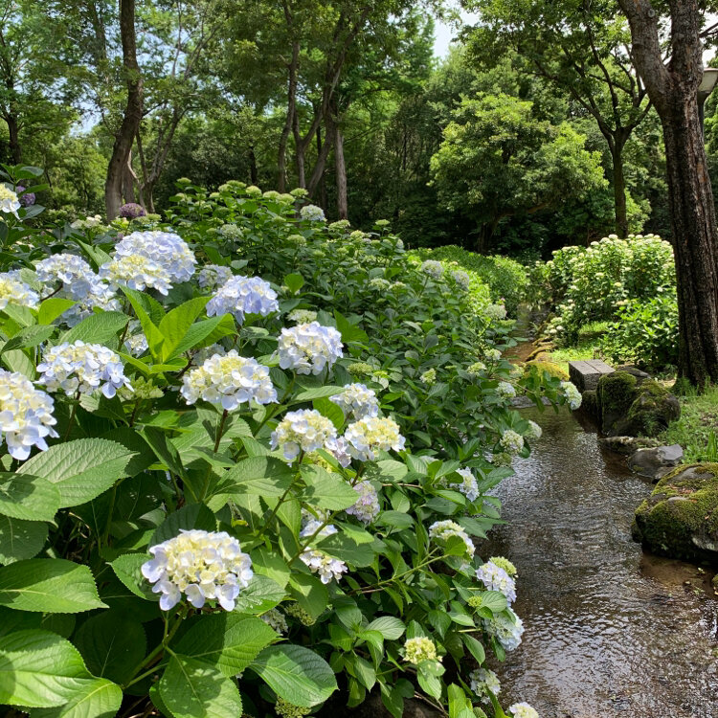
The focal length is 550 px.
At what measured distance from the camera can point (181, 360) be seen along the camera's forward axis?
110cm

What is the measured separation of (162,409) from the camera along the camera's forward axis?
124 cm

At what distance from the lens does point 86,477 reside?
837 millimetres

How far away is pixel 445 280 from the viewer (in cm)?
396

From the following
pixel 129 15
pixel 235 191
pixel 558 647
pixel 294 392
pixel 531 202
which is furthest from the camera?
pixel 531 202

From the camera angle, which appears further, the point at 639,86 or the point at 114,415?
the point at 639,86

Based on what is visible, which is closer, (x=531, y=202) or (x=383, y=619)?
(x=383, y=619)

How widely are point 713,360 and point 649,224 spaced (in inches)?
880

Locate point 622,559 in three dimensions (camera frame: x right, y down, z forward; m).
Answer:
(1.60, 1.22, 3.33)

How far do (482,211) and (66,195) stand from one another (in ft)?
68.7

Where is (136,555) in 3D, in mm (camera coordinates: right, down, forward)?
(-338, 299, 833)

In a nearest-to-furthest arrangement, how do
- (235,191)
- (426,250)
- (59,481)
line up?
(59,481) < (235,191) < (426,250)

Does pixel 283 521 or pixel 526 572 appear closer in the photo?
pixel 283 521

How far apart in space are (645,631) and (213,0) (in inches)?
709

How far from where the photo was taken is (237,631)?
0.83m

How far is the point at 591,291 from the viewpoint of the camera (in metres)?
8.73

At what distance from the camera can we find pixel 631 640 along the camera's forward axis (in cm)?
263

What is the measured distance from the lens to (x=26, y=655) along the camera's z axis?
2.23 feet

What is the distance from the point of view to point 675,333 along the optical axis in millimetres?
6398

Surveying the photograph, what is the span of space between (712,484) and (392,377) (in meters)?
2.62

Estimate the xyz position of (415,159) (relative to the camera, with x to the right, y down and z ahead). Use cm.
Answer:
(301, -1073, 2948)

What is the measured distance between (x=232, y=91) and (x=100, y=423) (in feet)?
51.5

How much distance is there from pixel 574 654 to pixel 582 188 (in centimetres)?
1746
